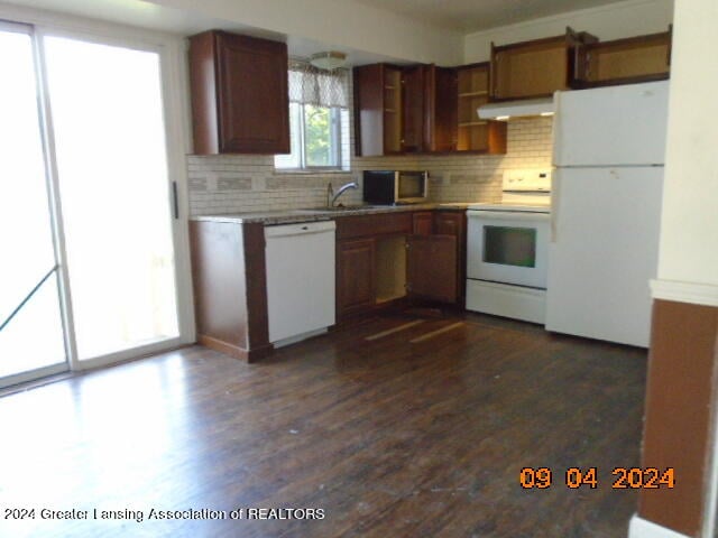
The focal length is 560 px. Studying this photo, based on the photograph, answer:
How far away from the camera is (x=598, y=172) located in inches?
147

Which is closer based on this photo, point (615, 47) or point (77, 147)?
point (77, 147)

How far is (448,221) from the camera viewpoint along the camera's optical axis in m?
4.85

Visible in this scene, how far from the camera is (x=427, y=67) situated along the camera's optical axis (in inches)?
195

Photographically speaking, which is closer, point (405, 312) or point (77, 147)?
point (77, 147)

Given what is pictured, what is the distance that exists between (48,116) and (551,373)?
3.38 m

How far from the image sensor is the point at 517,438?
254cm

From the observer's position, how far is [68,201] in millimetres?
3453

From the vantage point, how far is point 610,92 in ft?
11.9

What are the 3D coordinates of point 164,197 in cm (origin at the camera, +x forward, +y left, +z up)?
(388, 136, 50)

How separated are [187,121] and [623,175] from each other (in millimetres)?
2971

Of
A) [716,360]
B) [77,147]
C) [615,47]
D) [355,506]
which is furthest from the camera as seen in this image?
[615,47]

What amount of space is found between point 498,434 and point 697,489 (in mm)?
963

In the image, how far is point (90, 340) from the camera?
3.62 metres

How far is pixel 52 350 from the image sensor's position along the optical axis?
346cm

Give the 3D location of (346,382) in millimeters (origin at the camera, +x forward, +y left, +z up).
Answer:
(3254, 75, -666)

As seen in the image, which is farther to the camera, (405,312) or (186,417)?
(405,312)

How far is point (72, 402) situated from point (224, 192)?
5.98 feet

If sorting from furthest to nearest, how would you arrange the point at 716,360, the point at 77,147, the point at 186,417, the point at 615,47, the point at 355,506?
the point at 615,47 → the point at 77,147 → the point at 186,417 → the point at 355,506 → the point at 716,360

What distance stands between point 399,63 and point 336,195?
1.33m

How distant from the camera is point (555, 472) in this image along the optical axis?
7.43 ft

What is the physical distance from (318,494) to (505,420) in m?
1.07

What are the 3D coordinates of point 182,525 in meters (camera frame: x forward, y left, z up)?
(1.96, 0.62, -0.90)
